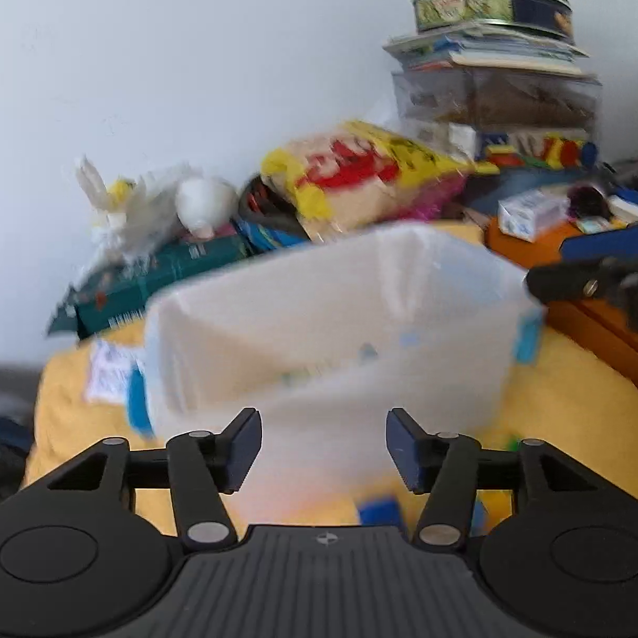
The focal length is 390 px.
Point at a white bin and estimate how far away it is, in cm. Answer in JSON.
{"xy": [324, 337], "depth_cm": 39.8}
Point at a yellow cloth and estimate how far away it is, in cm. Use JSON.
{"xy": [569, 399], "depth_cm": 32.4}
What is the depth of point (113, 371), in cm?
40.6
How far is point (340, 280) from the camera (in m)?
0.38
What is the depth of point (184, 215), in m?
0.56
